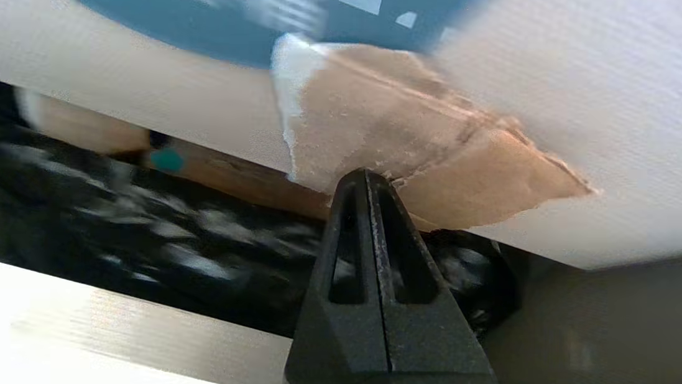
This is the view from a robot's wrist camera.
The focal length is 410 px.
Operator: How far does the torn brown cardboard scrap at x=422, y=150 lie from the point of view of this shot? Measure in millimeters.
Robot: 134mm
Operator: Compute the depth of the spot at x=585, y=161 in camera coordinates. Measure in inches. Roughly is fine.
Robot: 5in
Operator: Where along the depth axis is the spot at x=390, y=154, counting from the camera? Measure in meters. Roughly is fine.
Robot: 0.14m
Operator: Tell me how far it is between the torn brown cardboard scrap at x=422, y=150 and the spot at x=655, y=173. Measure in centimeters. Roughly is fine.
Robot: 8cm
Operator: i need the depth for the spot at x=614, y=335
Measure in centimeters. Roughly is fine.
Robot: 18cm
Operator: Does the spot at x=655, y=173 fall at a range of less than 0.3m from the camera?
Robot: yes
